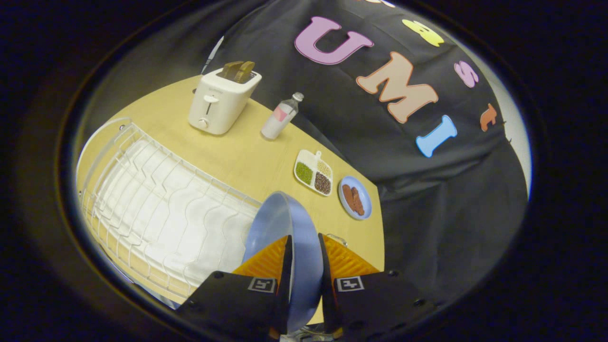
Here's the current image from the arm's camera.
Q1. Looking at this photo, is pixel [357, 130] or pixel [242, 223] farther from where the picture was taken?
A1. pixel [357, 130]

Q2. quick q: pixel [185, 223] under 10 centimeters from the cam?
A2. No.

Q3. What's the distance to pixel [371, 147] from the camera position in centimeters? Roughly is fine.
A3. 80

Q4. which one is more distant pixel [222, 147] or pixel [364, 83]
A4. pixel [364, 83]

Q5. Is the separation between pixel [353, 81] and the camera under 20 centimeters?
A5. No.

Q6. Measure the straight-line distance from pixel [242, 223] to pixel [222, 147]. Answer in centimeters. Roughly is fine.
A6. 24

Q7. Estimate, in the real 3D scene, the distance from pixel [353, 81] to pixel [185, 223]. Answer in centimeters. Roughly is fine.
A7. 82

